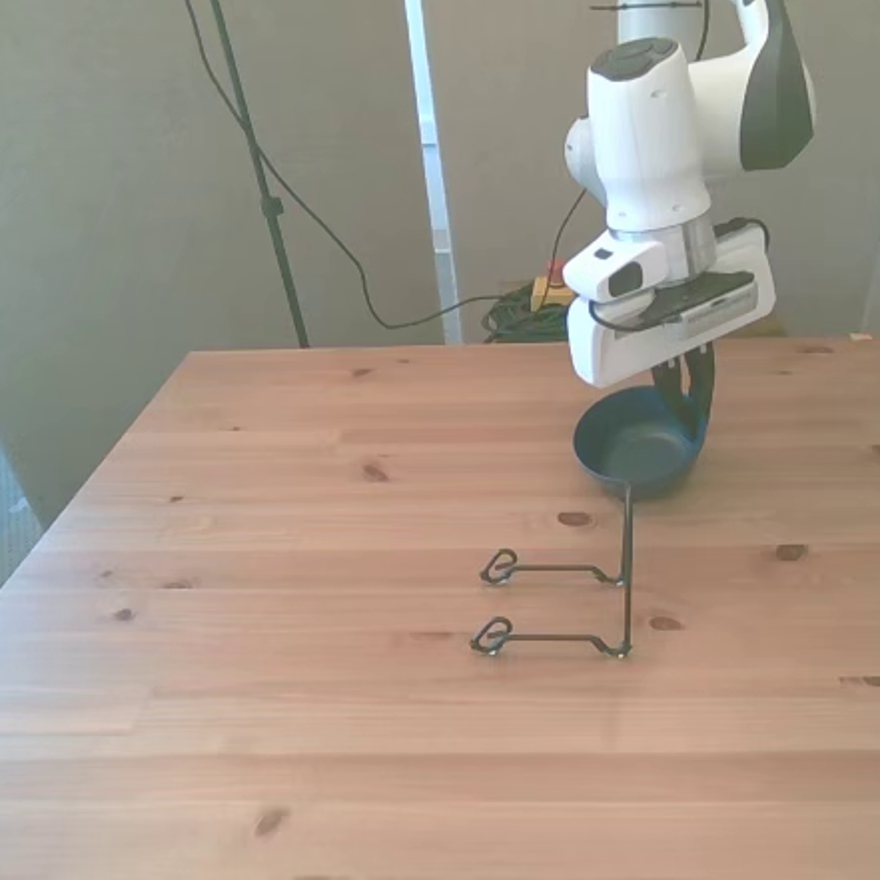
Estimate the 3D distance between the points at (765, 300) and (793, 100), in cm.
17.1
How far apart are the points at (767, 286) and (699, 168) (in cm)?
14.3
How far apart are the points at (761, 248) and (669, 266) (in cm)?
11.2
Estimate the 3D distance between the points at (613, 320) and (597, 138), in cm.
14.5
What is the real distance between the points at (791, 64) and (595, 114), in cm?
16.7
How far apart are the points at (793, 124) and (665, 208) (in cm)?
13.0
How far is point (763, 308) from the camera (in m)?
0.71
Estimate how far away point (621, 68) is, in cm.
57.5
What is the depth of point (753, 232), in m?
0.70
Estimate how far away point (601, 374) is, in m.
0.66
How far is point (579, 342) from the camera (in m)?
0.66
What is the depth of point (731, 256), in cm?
67.8
